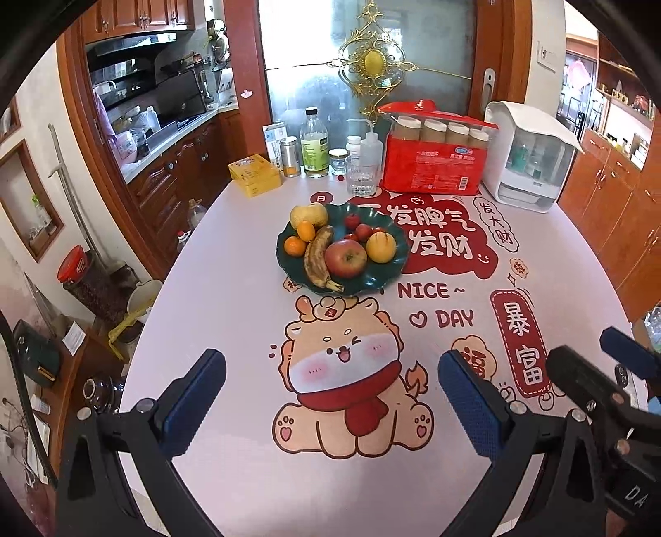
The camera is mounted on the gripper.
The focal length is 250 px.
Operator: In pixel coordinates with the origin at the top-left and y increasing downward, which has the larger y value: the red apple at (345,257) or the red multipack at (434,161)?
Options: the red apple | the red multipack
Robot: the red apple
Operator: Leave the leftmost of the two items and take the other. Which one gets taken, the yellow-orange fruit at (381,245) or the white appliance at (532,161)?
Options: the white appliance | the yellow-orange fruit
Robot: the white appliance
